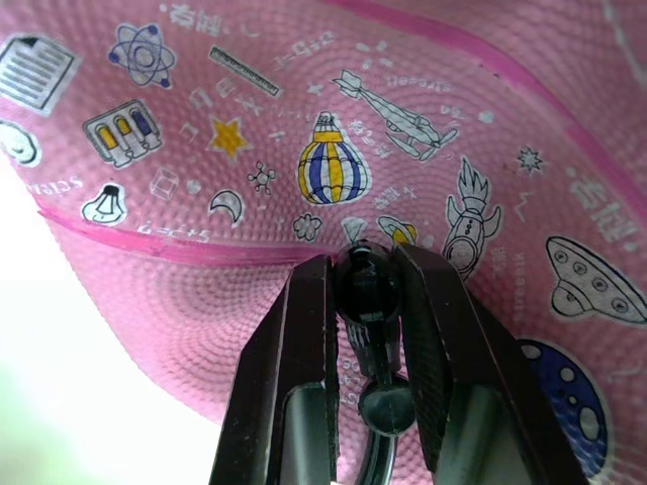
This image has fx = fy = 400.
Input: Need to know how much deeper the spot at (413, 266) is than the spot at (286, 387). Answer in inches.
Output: Around 0.8 inches, I think.
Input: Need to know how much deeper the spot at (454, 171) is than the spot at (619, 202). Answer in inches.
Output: Around 0.8 inches, I think.
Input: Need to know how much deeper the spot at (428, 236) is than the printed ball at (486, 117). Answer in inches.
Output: Around 0.8 inches, I think.
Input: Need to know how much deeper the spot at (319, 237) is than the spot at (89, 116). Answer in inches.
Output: Around 1.3 inches, I think.
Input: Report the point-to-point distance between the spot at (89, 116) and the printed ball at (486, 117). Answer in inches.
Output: 2.9 inches or so.
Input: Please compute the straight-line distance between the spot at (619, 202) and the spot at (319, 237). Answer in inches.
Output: About 2.4 inches.
